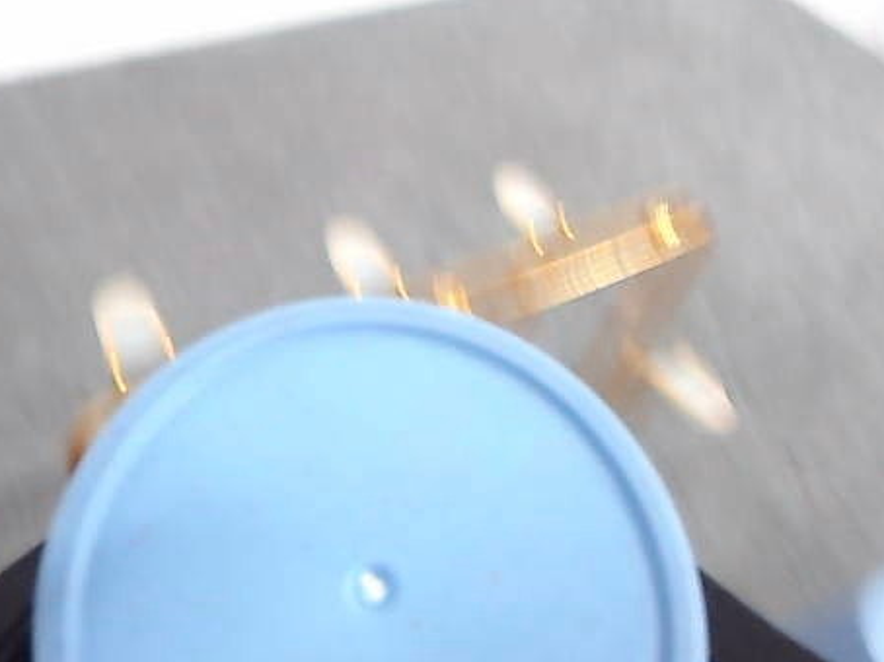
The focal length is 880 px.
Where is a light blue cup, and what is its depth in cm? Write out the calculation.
Pixel: (365, 550)
Edge pixels: (49, 544), (688, 544)
Span in pixels = 688 - 49 = 639 px
Actual span ~ 5.6 cm
Distance = focal length * actual span / span in pixels = 880 * 5.6 / 639 = 7.7 cm
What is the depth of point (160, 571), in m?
0.076
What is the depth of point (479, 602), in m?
0.077
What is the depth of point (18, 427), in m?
0.413
